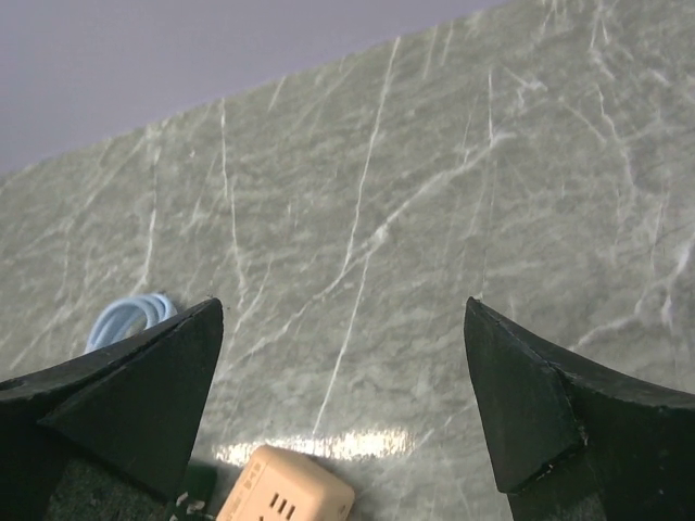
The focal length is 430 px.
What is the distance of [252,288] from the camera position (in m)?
0.401

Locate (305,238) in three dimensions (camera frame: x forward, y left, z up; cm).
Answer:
(40.8, 4.8, 1.9)

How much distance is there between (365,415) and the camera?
1.020 feet

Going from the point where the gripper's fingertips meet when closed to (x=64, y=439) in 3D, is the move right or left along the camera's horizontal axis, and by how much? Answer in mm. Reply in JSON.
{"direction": "left", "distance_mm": 44}

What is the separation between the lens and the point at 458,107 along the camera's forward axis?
0.422 m

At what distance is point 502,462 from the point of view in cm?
10.9

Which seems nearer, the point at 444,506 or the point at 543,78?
the point at 444,506

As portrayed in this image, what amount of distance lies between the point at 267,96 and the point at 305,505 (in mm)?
462

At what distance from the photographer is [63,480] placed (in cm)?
7.2

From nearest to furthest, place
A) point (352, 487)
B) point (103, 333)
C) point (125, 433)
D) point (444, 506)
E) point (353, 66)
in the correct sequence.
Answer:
point (125, 433)
point (444, 506)
point (352, 487)
point (103, 333)
point (353, 66)

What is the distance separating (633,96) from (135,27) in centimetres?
52.7

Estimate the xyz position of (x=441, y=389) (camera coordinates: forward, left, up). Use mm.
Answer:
(302, -61, -93)

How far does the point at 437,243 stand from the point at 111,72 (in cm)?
47.5

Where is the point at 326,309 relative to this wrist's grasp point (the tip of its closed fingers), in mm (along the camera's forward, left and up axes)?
(214, 20, -25)

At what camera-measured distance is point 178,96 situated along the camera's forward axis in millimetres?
570

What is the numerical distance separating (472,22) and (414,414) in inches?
16.69

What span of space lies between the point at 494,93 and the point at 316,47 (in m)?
0.231

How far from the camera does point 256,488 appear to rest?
0.254 meters

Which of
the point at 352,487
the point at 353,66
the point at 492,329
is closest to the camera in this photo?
the point at 492,329

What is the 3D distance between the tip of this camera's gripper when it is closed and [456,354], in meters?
0.186

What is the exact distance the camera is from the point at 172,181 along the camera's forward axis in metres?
0.519

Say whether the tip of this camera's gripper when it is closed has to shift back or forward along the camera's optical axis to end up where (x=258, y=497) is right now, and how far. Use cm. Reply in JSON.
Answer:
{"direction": "forward", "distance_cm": 10.2}

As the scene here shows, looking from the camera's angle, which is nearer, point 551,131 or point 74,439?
point 74,439

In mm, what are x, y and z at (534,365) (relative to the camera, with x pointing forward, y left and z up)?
(89, -38, -22)

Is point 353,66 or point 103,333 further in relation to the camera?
point 353,66

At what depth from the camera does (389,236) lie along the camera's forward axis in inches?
14.86

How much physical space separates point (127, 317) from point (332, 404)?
0.733ft
